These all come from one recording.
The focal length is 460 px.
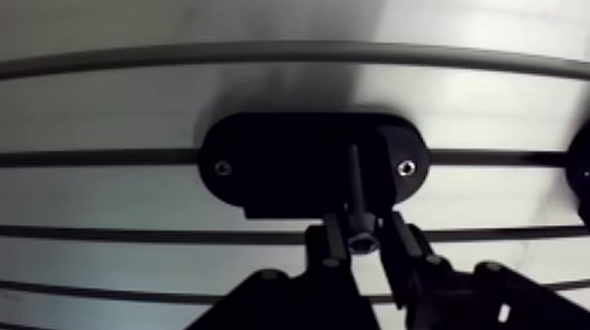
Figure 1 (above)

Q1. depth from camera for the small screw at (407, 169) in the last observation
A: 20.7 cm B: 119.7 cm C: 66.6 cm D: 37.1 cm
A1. A

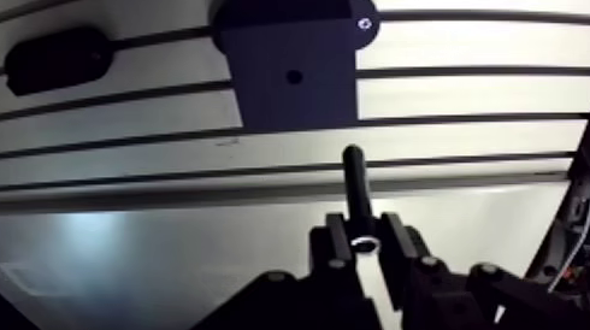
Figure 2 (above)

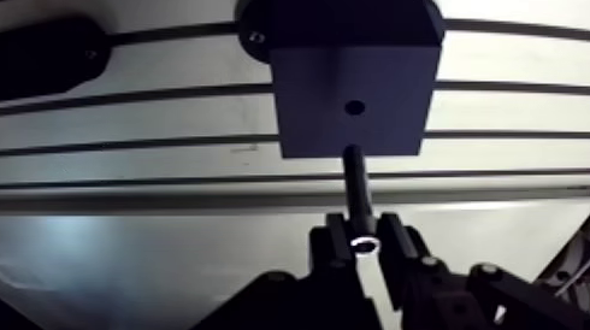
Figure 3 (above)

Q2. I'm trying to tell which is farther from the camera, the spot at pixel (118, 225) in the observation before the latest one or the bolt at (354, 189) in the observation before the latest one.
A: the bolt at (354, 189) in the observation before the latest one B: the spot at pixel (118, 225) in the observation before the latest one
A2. B

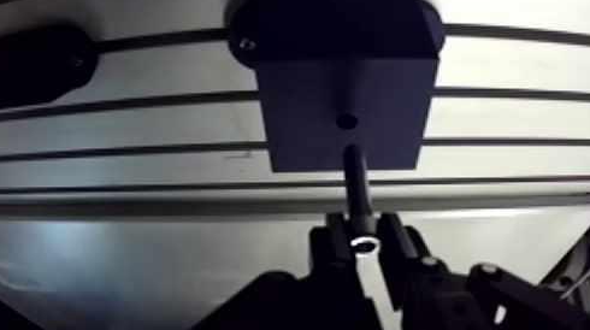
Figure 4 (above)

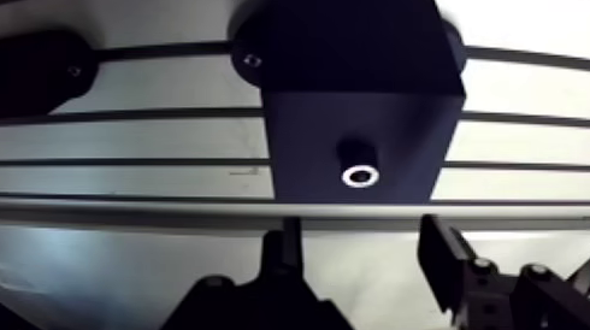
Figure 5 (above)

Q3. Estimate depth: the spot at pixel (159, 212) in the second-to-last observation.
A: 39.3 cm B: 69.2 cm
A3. A

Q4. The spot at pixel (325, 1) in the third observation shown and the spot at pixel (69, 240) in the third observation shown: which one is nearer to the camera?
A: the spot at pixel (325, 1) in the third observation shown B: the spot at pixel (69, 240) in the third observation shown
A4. A

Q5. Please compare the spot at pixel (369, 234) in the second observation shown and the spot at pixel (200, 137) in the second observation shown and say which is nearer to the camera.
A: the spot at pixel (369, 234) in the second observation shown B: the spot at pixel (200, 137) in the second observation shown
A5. A

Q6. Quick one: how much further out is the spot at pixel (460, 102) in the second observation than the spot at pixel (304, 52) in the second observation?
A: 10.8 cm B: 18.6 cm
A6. A

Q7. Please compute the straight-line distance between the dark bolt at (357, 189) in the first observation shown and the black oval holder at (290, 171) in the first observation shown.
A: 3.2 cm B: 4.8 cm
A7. A

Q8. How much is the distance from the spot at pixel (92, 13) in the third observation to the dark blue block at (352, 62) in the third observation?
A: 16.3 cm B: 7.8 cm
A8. A

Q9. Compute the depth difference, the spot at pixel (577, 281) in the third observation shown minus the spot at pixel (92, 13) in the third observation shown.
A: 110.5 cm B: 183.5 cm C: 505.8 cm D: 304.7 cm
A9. B

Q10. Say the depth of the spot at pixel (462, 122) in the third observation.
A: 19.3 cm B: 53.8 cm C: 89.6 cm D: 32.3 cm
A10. D

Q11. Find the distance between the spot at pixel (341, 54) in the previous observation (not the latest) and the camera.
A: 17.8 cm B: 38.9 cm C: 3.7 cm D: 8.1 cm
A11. A

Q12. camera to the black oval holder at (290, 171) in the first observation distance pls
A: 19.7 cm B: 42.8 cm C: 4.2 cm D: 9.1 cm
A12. A

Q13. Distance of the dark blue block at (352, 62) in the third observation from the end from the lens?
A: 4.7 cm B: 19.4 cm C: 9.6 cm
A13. B

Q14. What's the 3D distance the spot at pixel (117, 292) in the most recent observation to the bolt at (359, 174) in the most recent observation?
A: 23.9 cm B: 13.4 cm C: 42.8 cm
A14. C

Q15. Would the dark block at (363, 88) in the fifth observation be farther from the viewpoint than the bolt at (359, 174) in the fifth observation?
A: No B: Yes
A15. A

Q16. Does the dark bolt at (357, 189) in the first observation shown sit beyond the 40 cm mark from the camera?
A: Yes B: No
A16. B

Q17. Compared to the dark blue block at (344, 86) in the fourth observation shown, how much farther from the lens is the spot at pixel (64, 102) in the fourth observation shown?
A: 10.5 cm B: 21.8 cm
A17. A

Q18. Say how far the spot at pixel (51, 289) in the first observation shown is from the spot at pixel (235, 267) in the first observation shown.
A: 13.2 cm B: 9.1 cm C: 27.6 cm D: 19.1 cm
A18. A

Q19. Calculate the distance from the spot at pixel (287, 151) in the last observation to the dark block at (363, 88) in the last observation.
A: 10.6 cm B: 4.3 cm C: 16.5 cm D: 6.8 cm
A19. B

